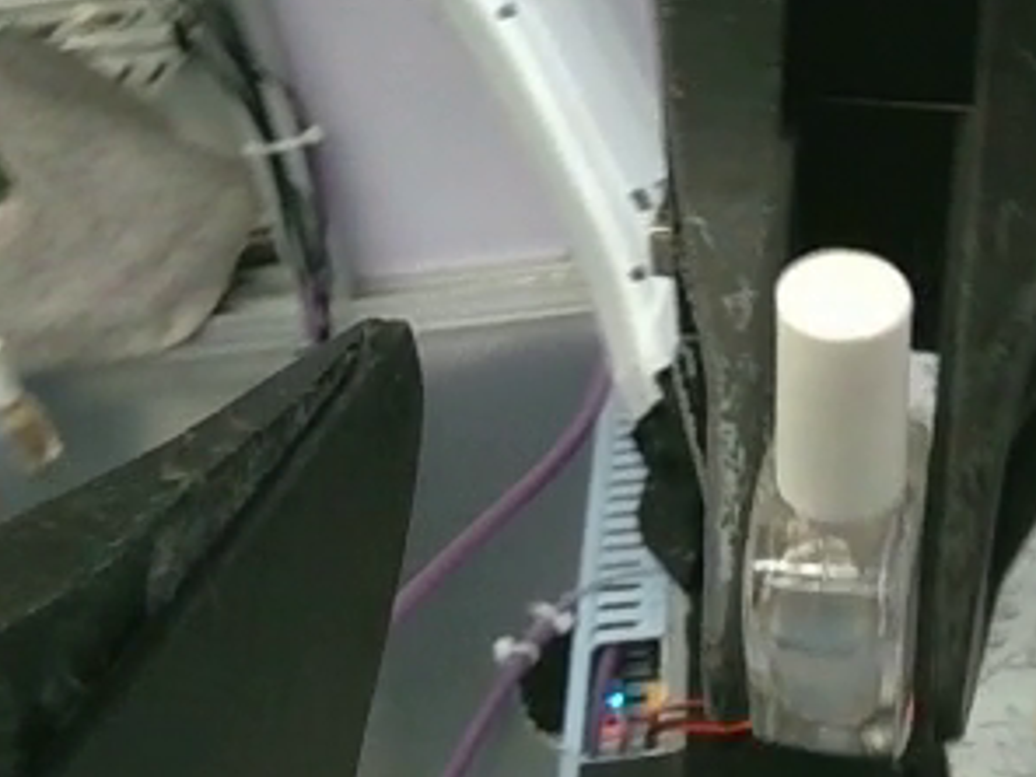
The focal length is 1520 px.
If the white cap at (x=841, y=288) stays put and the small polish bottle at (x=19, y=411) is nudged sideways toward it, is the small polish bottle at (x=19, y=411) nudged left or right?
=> right
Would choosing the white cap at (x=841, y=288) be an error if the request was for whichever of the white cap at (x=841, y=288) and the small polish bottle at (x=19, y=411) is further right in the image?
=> no
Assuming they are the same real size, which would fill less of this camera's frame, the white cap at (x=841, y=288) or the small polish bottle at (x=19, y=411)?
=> the small polish bottle
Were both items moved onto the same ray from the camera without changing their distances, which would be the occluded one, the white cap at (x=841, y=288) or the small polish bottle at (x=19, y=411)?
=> the small polish bottle
